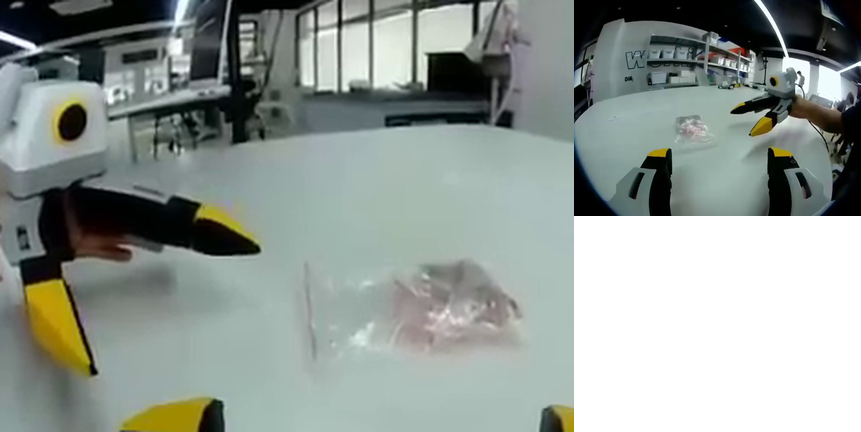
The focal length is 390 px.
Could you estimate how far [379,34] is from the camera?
14.429 feet

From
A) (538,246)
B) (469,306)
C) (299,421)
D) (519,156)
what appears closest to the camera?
(299,421)

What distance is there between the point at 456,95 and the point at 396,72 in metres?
1.736

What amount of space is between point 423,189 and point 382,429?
39.9 centimetres

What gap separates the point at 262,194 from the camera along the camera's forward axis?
52.7 cm

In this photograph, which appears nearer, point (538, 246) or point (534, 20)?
point (538, 246)

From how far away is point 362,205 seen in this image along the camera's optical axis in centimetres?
45.3

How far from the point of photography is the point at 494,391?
0.527 ft

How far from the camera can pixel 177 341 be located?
23.5cm

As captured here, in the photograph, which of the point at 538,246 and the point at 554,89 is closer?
the point at 538,246

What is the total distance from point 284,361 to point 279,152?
25.99 inches

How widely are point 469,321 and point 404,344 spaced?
0.142 feet

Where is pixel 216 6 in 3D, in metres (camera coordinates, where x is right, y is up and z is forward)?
(-0.186, 0.481, 0.798)

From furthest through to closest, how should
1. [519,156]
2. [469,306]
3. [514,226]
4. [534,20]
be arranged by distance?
[534,20] → [519,156] → [514,226] → [469,306]

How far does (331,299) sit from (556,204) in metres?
0.358

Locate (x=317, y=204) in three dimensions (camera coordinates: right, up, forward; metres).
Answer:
(0.037, 0.014, 0.471)

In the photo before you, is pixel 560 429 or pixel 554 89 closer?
pixel 560 429

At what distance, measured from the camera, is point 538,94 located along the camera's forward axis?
7.043ft

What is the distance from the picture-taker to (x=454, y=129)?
1.122 m

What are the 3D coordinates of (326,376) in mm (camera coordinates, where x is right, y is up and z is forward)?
(19, -85, 194)

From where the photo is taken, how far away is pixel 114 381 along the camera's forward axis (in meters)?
0.199

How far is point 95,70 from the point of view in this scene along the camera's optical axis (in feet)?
10.782

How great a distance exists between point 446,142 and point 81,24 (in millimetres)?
5767
